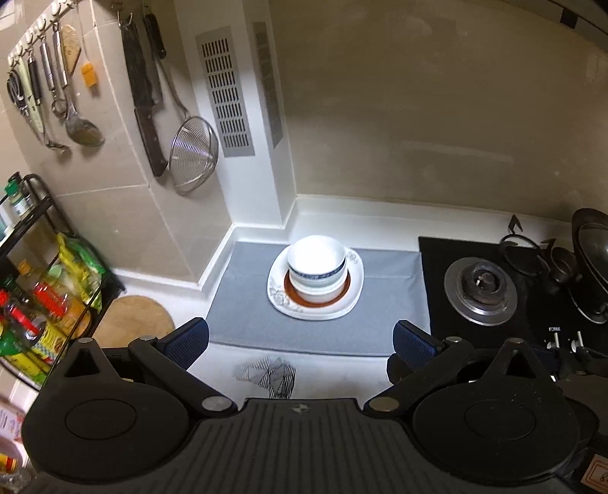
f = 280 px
Which one is closer up, the surface at (375, 304) or the surface at (351, 220)?
the surface at (375, 304)
Which one is closer up, the surface at (154, 56) or the surface at (295, 266)?
the surface at (154, 56)
What's the camera's distance to the surface at (162, 237)? A rough figure will do.
55 centimetres
Please tell me the depth of the surface at (212, 149) as seen from the camera. A rough figure will do.
55 centimetres
what is distance of the surface at (217, 65) to the camera
A rough figure will do.
48 centimetres
